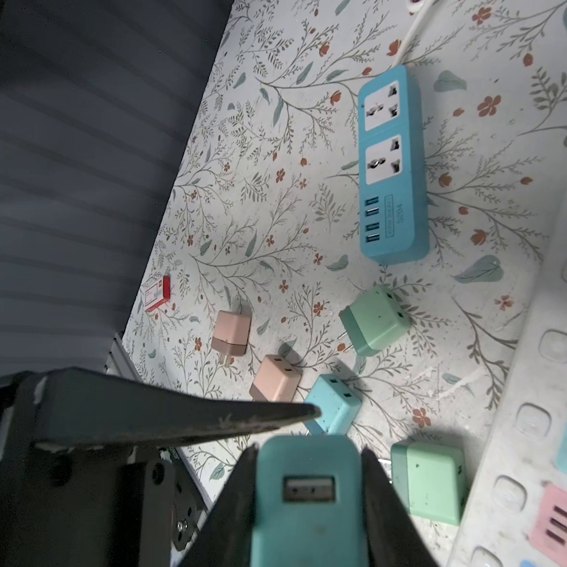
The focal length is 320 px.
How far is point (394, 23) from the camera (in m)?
0.333
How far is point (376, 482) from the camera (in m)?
0.077
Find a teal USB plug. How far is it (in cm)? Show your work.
Location: (309, 524)
Edges: (255, 506), (362, 506)
Apparent size = 362 - 255 = 107 px
Real size: about 2.5 cm
Depth = focal length * real size / apparent size = 320 * 2.5 / 107 = 7.5 cm
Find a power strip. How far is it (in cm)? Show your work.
Location: (393, 185)
Edges: (359, 167), (424, 163)
Apparent size = sqrt((424 - 359)^2 + (167 - 163)^2) = 65 px
Real size: about 5.5 cm
Depth = focal length * real size / apparent size = 320 * 5.5 / 65 = 27.1 cm
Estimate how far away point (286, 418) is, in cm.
10.0
